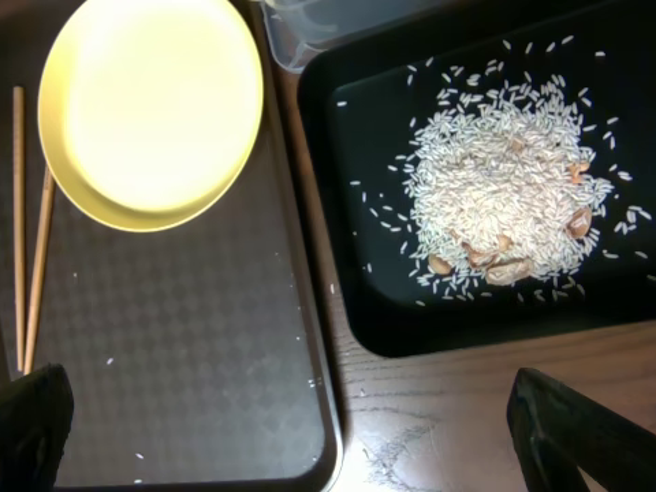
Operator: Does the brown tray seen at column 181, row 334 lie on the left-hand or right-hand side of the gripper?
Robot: Left.
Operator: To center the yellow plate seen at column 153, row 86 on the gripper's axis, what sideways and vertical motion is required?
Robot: Left 10.1 cm, up 4.1 cm.
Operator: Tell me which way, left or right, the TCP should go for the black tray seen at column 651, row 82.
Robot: Right.
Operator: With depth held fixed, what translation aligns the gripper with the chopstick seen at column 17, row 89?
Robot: Left 22.7 cm, up 3.6 cm.
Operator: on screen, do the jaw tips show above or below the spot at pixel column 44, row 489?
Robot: Above.
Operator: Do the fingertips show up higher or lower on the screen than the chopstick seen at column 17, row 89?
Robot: Lower.
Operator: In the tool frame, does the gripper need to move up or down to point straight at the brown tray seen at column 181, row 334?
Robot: Down.
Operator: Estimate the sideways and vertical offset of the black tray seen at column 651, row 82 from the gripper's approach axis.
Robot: Right 20.7 cm, up 5.1 cm.
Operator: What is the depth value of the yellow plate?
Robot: Roughly 33.6 cm.
